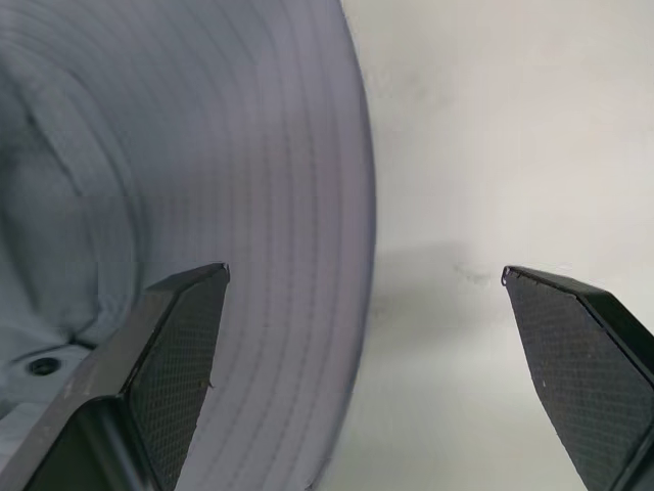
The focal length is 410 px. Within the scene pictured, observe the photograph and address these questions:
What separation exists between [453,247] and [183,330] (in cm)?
8.7

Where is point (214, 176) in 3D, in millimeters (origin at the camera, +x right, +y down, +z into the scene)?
(-35, -22, 126)

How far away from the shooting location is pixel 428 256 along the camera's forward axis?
0.126 m

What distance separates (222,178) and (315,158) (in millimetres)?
30

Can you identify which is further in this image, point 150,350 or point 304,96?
point 304,96

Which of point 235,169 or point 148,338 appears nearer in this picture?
point 148,338

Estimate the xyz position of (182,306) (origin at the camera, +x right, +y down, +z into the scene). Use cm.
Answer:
(-2.6, 1.1, 7.3)

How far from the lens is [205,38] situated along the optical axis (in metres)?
0.122

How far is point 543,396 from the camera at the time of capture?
0.290 feet

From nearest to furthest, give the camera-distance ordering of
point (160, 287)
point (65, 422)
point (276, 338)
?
point (65, 422)
point (160, 287)
point (276, 338)

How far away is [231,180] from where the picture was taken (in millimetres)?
124

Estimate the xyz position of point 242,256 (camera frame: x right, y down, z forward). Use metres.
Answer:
(-0.025, 0.003, 0.122)

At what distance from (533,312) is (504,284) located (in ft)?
0.083

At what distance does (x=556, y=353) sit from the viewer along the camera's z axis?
8.6 centimetres

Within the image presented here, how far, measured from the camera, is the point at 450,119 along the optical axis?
132 mm

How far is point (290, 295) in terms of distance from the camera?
0.382 ft

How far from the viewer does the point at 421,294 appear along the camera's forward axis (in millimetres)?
124

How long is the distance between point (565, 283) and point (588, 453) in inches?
1.24

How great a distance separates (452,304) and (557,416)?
0.155 ft

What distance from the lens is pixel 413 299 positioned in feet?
0.405

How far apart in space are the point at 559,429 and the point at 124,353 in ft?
0.280

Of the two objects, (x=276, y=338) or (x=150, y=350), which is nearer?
(x=150, y=350)

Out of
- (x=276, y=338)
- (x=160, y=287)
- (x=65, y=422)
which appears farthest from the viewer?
(x=276, y=338)
